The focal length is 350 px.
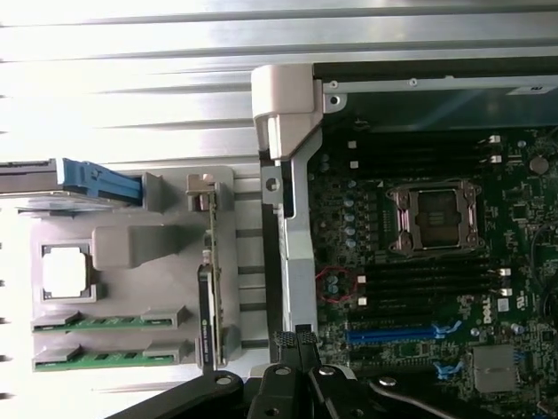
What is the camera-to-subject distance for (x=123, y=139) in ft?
1.244

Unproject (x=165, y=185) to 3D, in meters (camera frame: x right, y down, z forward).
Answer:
(-0.120, -0.026, 0.371)

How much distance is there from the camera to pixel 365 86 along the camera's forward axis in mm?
217

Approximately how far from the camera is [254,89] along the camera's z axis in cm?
22.4

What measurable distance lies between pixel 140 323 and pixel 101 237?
151 mm

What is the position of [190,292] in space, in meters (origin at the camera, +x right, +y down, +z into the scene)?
(-0.093, 0.087, 0.364)

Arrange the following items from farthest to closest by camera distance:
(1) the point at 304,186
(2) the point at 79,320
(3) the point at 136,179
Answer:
(2) the point at 79,320
(3) the point at 136,179
(1) the point at 304,186

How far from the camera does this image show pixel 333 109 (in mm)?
217

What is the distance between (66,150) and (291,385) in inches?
15.01

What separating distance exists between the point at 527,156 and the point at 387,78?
0.252 m

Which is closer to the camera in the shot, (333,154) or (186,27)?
(333,154)

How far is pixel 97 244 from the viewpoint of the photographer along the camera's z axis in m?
0.230

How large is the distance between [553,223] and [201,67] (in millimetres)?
397

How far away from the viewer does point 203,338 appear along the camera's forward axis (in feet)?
0.966

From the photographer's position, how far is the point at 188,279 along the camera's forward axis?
0.365 m

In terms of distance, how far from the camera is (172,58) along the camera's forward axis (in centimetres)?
38.5

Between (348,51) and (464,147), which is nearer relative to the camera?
(464,147)
